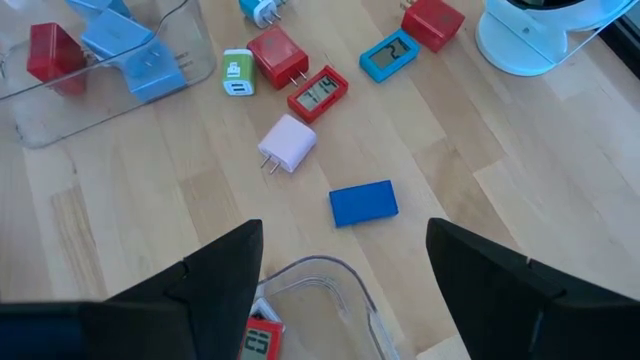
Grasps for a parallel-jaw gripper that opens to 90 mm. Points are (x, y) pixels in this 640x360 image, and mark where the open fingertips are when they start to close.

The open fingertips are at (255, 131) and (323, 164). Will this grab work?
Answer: Yes

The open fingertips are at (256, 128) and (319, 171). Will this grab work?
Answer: Yes

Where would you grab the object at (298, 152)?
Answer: [[264, 132], [311, 166]]

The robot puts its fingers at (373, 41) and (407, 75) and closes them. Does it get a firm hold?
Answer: Yes

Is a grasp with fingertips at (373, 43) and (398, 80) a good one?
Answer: Yes

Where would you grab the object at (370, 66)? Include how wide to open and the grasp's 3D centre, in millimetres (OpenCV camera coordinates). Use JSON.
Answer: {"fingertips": [[372, 42], [406, 76]], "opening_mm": 60, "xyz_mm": [83, -140, 380]}

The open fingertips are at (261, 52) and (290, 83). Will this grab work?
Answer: No

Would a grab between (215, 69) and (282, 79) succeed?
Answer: No

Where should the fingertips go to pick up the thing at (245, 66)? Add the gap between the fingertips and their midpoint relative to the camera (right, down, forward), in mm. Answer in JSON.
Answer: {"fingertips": [[235, 46], [264, 104]], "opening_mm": 87, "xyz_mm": [-79, -118, 368]}

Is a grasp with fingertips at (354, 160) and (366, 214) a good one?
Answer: No

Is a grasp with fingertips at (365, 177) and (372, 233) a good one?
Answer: Yes

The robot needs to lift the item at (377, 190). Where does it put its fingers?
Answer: [[355, 178], [369, 233]]

